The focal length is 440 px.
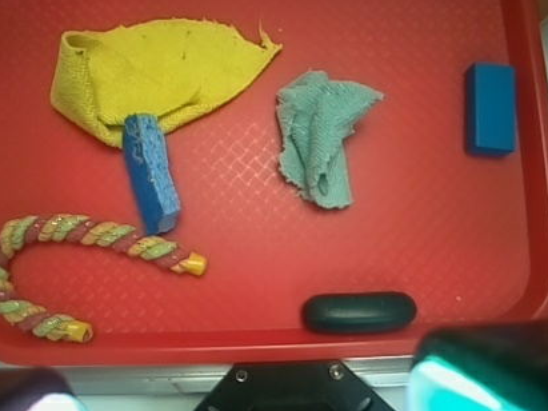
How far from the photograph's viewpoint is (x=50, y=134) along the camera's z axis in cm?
29.3

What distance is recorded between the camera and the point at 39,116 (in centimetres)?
29.5

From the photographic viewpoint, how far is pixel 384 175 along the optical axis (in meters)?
0.307

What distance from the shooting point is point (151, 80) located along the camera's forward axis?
0.987ft

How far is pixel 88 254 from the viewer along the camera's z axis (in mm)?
283

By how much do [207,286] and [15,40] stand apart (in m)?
0.220

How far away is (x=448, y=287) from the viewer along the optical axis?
0.982 ft

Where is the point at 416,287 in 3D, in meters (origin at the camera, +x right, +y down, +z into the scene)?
(0.097, 0.055, 0.298)

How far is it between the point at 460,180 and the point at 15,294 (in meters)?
0.311

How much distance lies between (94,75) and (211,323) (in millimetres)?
184

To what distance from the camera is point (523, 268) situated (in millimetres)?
305

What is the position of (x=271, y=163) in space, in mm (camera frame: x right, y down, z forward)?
(-2, -29, 303)

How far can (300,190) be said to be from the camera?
0.975 ft

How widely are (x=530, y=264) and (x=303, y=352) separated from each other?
6.78 inches

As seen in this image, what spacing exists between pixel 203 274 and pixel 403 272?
13.4 centimetres

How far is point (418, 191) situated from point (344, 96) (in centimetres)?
8.6

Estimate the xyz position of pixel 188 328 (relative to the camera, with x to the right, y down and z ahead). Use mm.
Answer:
(-56, 80, 281)

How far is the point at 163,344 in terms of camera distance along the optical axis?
0.268 metres
